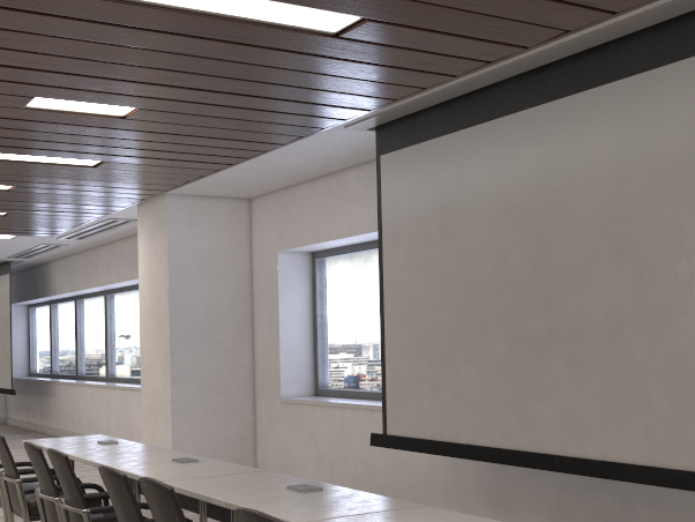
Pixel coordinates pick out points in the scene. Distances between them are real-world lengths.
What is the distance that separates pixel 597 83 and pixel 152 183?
284cm

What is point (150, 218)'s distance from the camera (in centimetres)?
1062

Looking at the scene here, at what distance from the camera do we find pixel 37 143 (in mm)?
5263

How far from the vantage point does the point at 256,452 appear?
10407mm

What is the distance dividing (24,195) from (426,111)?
2710 millimetres

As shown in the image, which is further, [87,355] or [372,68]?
[87,355]

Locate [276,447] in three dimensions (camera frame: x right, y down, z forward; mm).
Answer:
(-689, 1820, 10008)

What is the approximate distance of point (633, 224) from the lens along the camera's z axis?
498 centimetres

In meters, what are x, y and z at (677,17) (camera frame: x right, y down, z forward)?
(1.55, -1.15, 4.77)

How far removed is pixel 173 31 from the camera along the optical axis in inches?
135

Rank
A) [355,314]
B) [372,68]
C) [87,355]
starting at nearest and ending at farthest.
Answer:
1. [372,68]
2. [355,314]
3. [87,355]

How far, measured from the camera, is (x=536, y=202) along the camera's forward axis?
5644 mm

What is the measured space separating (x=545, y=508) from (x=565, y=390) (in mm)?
1412

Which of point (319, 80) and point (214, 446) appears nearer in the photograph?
point (319, 80)

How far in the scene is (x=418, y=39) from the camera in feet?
11.5

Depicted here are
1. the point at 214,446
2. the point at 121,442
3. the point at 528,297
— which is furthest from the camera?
the point at 214,446

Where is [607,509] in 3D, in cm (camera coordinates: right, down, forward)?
(156, 149, 596)

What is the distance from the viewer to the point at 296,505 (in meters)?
4.19

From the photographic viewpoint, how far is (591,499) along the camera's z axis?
20.0 ft

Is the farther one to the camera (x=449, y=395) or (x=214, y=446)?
(x=214, y=446)

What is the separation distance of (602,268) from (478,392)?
4.22 ft

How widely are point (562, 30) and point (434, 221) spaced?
10.4 feet

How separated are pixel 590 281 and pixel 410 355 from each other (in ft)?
5.91
